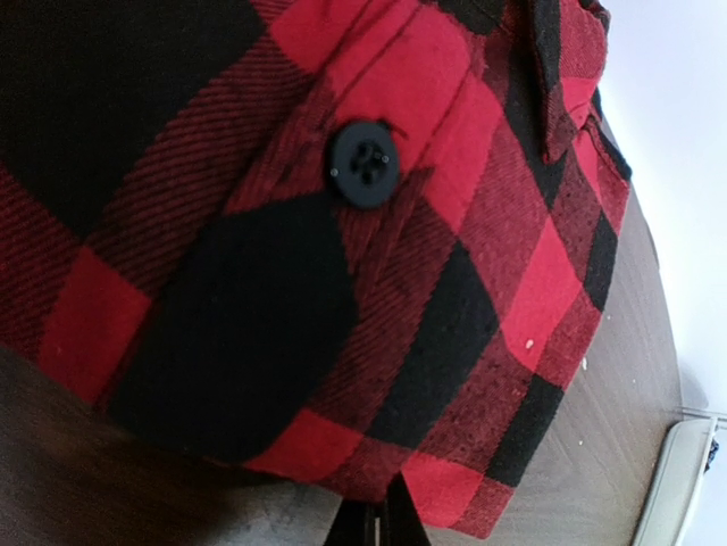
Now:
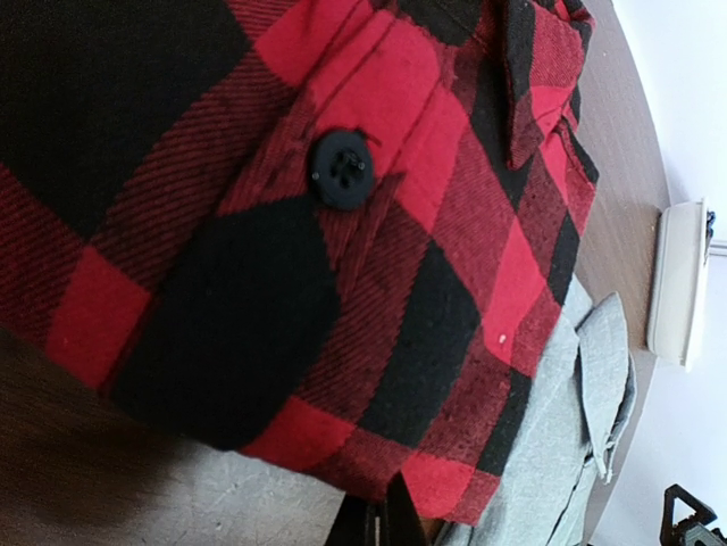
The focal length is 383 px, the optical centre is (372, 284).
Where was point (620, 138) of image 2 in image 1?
[628, 452]
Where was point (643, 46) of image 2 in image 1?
[681, 288]
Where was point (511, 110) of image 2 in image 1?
moved
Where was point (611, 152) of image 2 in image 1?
[610, 487]
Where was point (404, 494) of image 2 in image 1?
on the gripper
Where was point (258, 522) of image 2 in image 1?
out of view
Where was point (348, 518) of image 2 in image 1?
on the gripper
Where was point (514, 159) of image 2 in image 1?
moved
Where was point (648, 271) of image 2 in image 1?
[638, 506]
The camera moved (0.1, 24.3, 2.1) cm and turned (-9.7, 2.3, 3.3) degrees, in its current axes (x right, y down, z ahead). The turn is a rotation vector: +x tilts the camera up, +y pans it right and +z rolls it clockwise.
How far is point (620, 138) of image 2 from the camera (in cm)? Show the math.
Match in image 1: (628, 452)
Lens distortion: too large to triangulate
Depth ≈ 30.6 cm
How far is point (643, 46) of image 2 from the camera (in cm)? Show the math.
Match in image 1: (681, 288)
Lens distortion: too large to triangulate
Depth ≈ 36.0 cm
